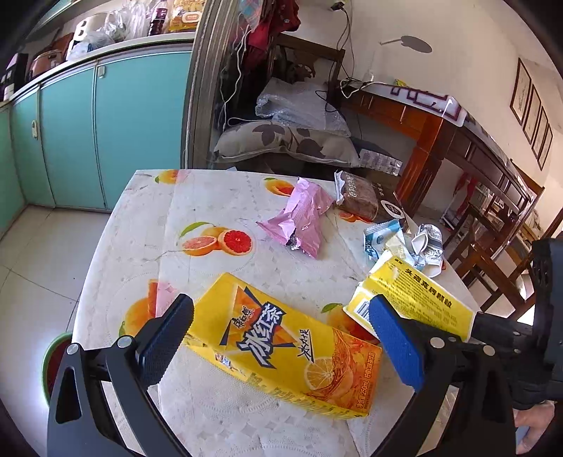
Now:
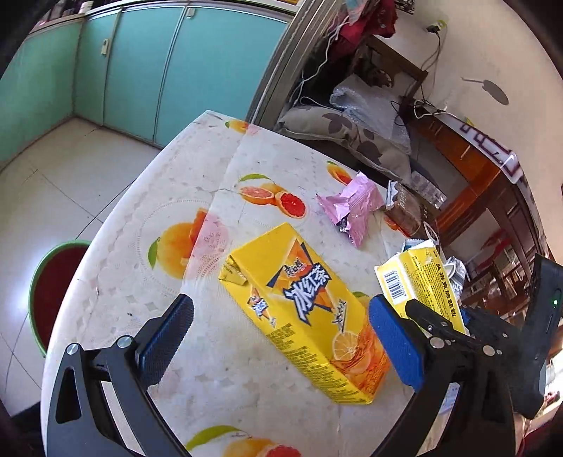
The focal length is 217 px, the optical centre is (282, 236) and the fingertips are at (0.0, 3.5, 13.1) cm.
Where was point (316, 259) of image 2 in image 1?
[265, 299]
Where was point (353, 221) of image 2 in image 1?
[303, 235]
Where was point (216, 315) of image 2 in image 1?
[194, 377]
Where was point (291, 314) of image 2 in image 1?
[251, 364]
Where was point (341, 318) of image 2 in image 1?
[307, 348]
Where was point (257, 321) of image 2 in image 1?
[231, 372]
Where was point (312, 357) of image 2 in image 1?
[289, 394]
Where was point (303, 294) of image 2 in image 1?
[259, 340]
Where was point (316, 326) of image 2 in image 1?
[281, 366]
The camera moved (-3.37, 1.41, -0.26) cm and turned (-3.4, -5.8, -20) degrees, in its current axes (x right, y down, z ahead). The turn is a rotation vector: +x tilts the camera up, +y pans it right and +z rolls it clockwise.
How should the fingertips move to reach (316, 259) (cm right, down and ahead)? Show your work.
In image 1: (265, 299)
Lens distortion: small
Without the rotation = (265, 299) rotated by (3.4, 5.8, 20) degrees = (269, 279)
Parallax in x = 269 - 316 = -47 px
Pixels from centre = 269 - 282 = -13 px
Depth = (focal length * move right - pixels from centre * move ahead) / parallax = (217 * (-3.37) - (-13) * (-0.26)) / (-47) = (-731.29 - 3.38) / (-47) = -734.67 / (-47) = 15.6 cm
Right of the camera = (x - centre x) * depth / focal length = (316 - 282) * 15.6 / 217 = 2.4 cm
Down from the camera = (y - centre y) * depth / focal length = (259 - 236) * 15.6 / 217 = 1.7 cm
Offset = (right, down, depth) - fingertips = (2.4, 1.7, 15.6) - (0.0, 3.5, 13.1) = (2.4, -1.8, 2.5) cm
Would closing now pinch that exact spot? no
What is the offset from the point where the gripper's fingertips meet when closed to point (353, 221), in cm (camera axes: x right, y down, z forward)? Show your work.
In image 1: (303, 235)
Lens distortion: too large to triangulate
Estimated depth: about 24.4 cm
Right of the camera: about 8.4 cm
Down from the camera: about -1.7 cm
Offset = (right, down, depth) - fingertips = (8.4, -1.7, 24.4) - (0.0, 3.5, 13.1) = (8.4, -5.2, 11.3) cm
Would closing now pinch that exact spot? no
